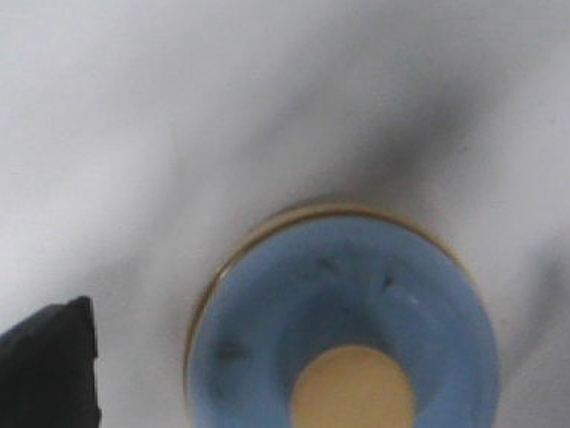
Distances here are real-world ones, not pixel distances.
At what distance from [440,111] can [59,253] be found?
84mm

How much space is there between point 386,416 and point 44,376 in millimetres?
52

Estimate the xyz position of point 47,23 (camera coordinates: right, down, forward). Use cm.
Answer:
(-4.8, -3.9, 15.2)

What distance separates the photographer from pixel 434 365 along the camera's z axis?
12.2 centimetres

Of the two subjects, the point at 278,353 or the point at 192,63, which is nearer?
the point at 278,353

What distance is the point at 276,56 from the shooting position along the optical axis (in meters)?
0.15

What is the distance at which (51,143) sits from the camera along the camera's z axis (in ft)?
0.51

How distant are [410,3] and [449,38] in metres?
0.01

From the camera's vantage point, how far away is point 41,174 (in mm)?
154

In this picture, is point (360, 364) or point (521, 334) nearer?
point (360, 364)

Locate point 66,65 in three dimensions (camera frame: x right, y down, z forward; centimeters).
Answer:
(-4.4, -3.0, 15.3)

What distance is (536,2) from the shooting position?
0.497ft

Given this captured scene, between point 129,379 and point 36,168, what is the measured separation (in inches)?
1.85

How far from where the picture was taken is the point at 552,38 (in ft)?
0.50

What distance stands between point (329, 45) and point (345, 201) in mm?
33

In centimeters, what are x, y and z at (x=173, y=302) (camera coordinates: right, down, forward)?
(-2.3, 1.8, 15.6)

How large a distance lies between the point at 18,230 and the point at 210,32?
0.06m

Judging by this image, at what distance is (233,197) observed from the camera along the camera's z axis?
154 millimetres

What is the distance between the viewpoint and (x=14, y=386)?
8.6 cm

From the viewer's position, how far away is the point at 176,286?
0.511ft
